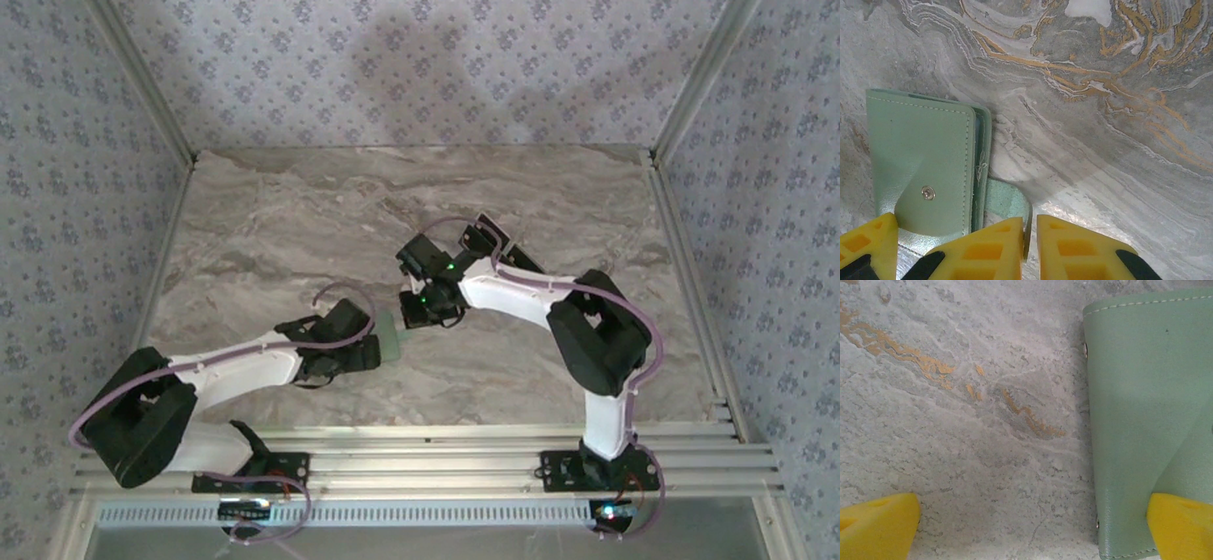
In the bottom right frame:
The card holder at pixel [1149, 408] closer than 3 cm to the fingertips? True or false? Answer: false
